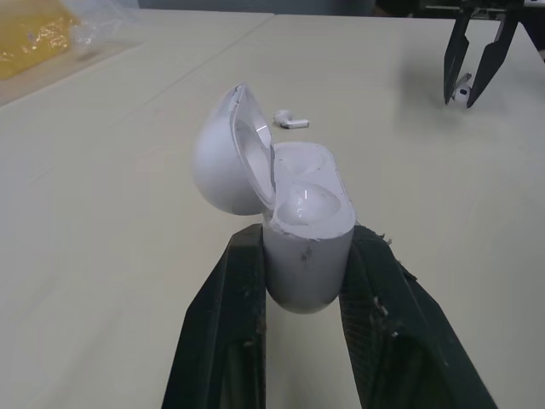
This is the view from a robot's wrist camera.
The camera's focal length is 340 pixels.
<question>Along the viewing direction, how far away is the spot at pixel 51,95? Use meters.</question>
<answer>about 0.375 metres</answer>
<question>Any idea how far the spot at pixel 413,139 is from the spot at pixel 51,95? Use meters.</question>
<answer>about 0.386 metres</answer>
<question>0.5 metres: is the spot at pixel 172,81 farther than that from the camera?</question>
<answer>no</answer>
